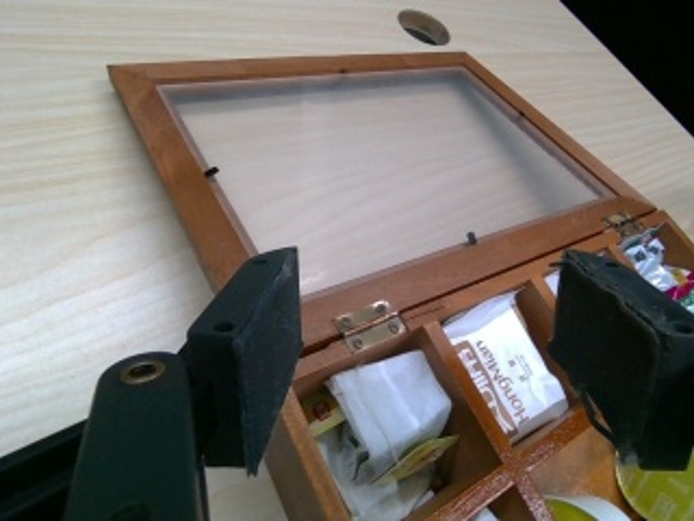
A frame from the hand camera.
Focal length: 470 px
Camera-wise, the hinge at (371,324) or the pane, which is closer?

The hinge.

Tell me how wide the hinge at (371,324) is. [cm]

Approximately 1.4 cm.

